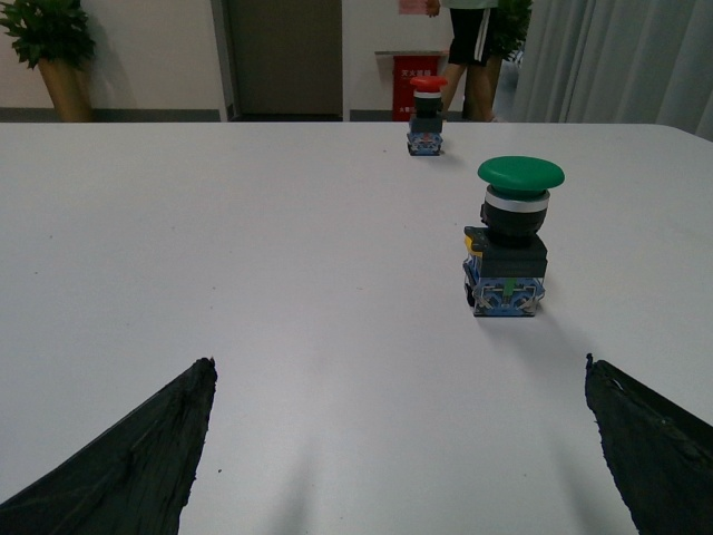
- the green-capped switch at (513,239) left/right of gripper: right
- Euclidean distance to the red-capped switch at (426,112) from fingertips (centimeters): 41.3
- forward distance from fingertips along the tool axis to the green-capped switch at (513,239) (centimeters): 12.3
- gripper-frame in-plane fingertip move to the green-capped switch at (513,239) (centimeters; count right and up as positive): (6.9, -2.6)
